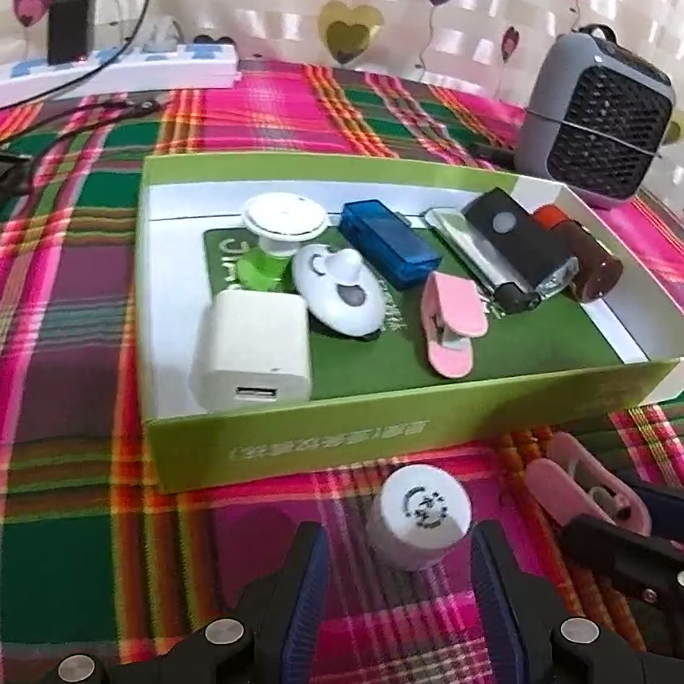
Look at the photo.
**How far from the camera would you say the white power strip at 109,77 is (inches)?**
11.5 in.

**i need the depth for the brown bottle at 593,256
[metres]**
0.237 m or so.

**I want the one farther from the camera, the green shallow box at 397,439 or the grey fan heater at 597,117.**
The grey fan heater is the farther one.

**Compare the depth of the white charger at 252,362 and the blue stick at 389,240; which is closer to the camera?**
The white charger is closest.

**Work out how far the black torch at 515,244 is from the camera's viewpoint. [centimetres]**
24.3 cm.

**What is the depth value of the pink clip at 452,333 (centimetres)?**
18.5 cm or so.

